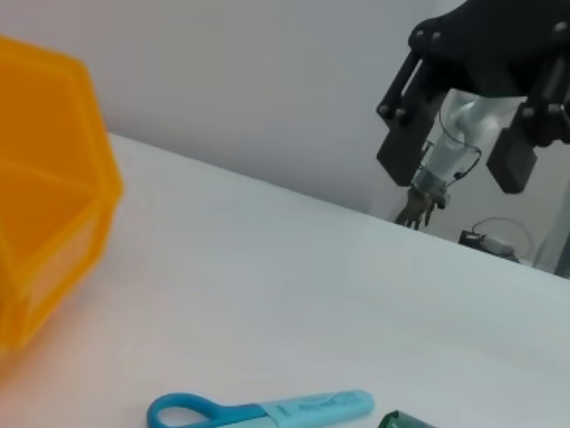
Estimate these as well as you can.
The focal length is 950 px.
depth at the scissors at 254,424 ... 17 in
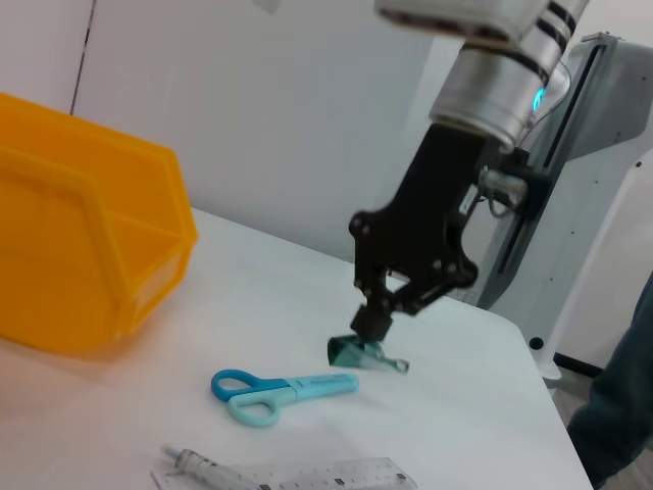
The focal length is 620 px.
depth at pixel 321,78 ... 30 in
